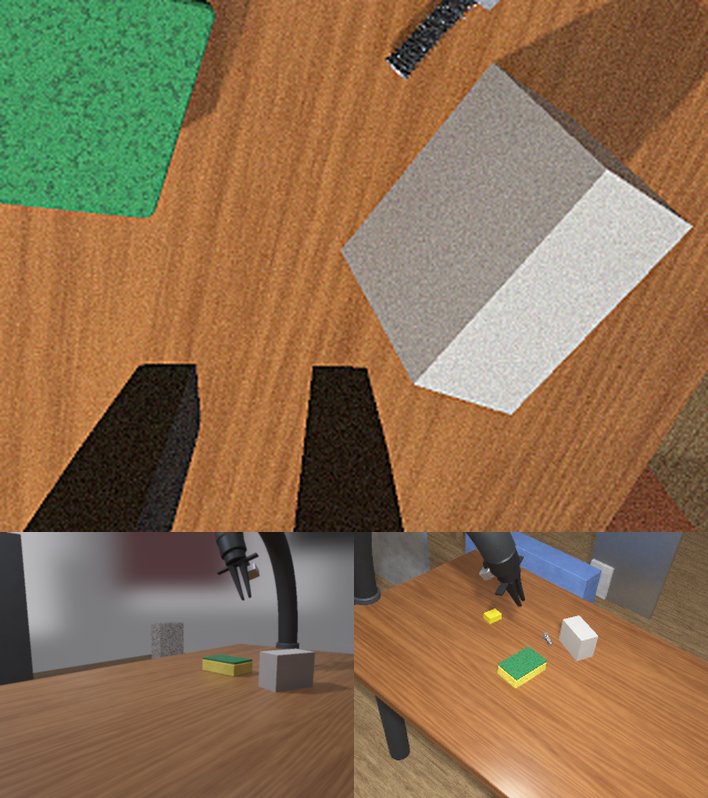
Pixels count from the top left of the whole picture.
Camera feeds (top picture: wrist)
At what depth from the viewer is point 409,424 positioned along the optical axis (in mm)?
448

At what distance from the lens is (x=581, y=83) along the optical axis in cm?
33.8

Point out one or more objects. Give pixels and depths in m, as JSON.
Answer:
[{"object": "bolt", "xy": [452, 9], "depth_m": 0.278}, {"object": "block", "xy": [505, 245], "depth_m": 0.284}]

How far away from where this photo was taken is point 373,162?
326 millimetres

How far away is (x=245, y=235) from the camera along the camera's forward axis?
0.327 meters

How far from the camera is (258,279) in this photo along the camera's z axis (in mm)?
344

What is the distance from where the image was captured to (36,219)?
289 mm

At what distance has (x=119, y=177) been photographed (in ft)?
0.812
